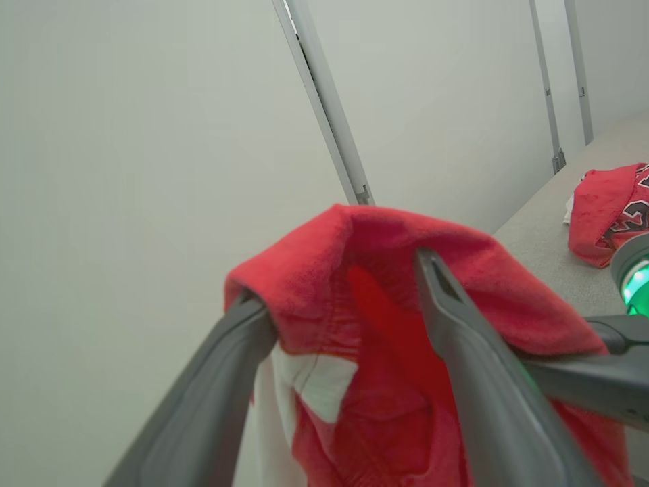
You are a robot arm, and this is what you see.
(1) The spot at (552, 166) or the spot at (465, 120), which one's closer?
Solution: the spot at (465, 120)
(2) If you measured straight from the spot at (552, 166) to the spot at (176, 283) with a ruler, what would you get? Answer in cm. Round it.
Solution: about 152 cm
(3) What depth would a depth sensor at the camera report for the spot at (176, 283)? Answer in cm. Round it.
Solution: about 57 cm
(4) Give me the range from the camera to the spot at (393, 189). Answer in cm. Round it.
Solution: about 83 cm
